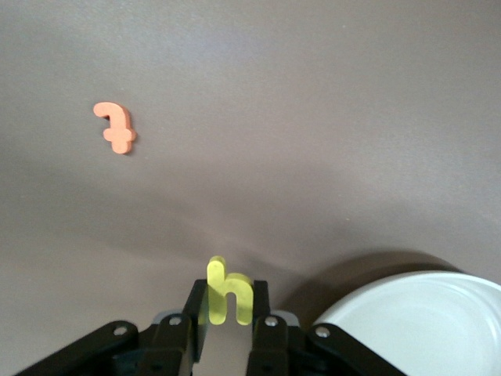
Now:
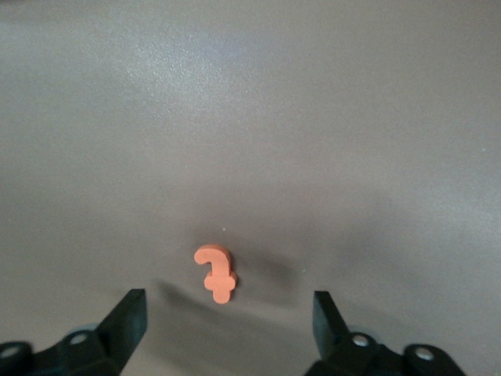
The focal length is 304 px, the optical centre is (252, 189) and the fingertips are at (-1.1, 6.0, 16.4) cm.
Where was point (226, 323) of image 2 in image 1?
[123, 171]
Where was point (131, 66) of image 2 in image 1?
out of view
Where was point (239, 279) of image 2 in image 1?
[138, 135]
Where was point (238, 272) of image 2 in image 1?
[137, 129]
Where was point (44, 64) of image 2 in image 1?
out of view
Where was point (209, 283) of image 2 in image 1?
[108, 135]
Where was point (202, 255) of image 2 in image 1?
[101, 108]
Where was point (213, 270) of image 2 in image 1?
[111, 123]
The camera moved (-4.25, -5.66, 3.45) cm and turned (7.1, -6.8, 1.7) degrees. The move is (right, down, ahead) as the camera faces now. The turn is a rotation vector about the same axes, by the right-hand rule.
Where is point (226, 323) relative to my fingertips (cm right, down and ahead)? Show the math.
Same point in image 1: (123, 171)
Lens distortion: small
Without the rotation = (123, 171) rotated by (-7.1, 6.8, -1.7) degrees = (164, 212)
Parallax in y = 212 − 323 = -111 px
Pixels from centre = 212 − 189 = 23 px
Depth = (focal length × move down − pixels from centre × move ahead) ÷ parallax = (304 × (-5.66) − 23 × 3.45) ÷ (-111) = (-1720.64 − 79.35) ÷ (-111) = -1799.99 ÷ (-111) = 16.2 cm
Right of the camera = (x − centre x) × depth ÷ focal length = (226 − 252) × 16.2 ÷ 304 = -1.4 cm
Down from the camera = (y − centre y) × depth ÷ focal length = (323 − 189) × 16.2 ÷ 304 = 7.1 cm
From the fingertips = (right, down, depth) − fingertips = (-1.4, 7.1, 16.2) − (-1.1, 6.0, 16.4) = (-0.3, 1.1, -0.2) cm
If I closed now, would that point be between the fingertips? maybe
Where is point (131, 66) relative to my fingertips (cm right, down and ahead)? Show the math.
Same point in image 1: out of view, so can't triangulate
Depth by eye ≈ 15.7 cm
Right of the camera = (x − centre x) × depth ÷ focal length = (131 − 252) × 15.7 ÷ 304 = -6.2 cm
Down from the camera = (y − centre y) × depth ÷ focal length = (66 − 189) × 15.7 ÷ 304 = -6.4 cm
From the fingertips = (right, down, depth) − fingertips = (-6.2, -6.4, 15.7) − (-1.1, 6.0, 16.4) = (-5.1, -12.4, -0.7) cm
If I closed now, would that point be between the fingertips? no
